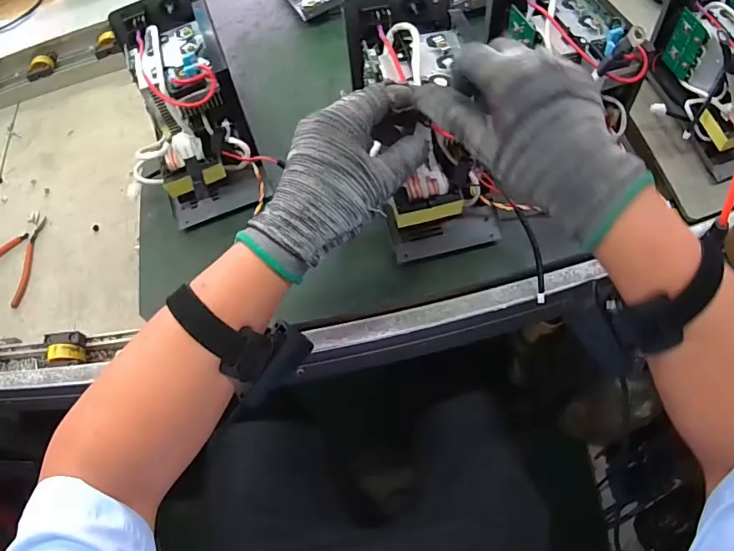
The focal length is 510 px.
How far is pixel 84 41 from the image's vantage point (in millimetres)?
752

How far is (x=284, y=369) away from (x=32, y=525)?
8.61 inches

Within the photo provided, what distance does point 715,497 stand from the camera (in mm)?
252

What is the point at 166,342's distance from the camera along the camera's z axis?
12.08 inches

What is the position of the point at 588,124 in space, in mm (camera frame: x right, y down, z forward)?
(138, -87, 284)

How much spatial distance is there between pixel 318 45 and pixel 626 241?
52.3 cm

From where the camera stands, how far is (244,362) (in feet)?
1.12

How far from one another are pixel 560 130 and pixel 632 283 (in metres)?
0.10

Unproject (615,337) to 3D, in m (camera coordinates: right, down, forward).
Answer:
(0.168, 0.047, 0.316)

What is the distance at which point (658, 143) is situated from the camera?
0.56 m

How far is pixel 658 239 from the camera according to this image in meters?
0.27

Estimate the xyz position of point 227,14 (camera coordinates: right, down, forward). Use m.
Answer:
(-0.207, -0.392, 0.680)

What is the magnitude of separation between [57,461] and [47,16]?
0.87 m

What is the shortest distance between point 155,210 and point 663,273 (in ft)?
1.68

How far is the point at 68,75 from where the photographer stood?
2.459 feet

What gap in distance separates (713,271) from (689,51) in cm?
41.7

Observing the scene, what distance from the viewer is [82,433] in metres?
0.28

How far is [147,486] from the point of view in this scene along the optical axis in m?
0.29
